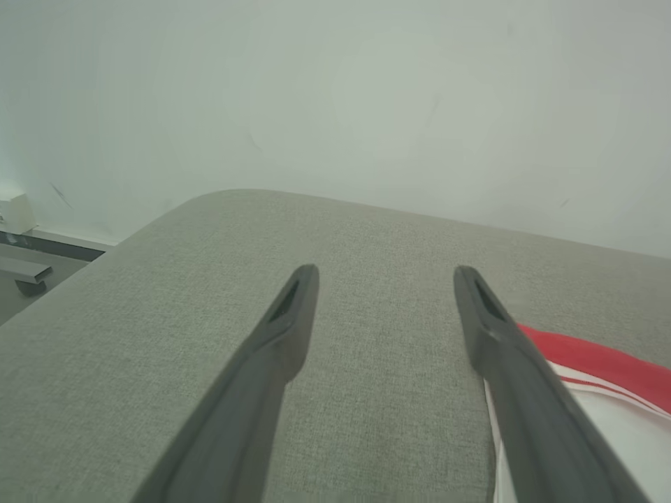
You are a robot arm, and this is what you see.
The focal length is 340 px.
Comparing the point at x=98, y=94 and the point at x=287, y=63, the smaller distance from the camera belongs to the point at x=287, y=63.
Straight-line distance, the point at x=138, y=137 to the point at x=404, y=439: 30 in.
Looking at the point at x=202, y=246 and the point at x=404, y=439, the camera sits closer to the point at x=404, y=439.
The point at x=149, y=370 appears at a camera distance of 9 in.
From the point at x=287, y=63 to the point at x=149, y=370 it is 21 in.
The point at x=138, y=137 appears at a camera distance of 28 in.
